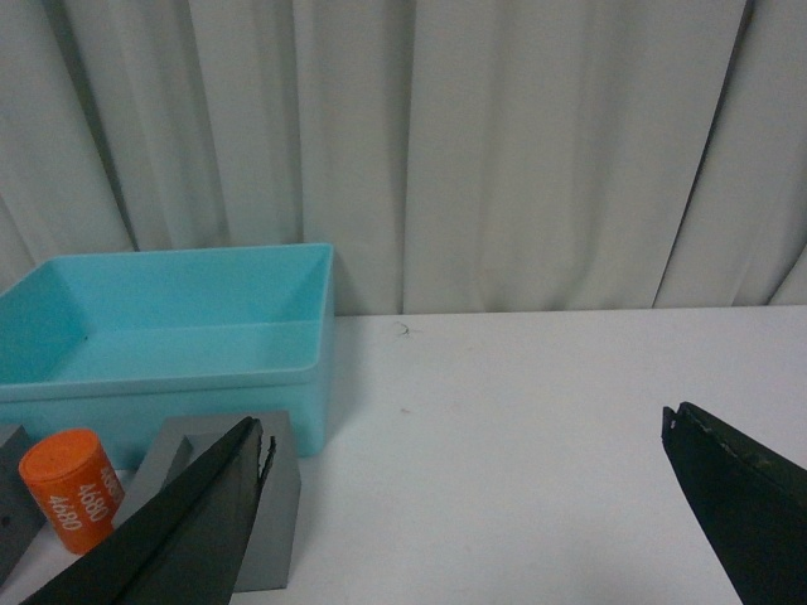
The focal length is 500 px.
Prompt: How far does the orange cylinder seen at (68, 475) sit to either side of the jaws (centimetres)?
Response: I'd say 23 cm to the left.

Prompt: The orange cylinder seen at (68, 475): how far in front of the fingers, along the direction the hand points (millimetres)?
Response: 147 mm more.

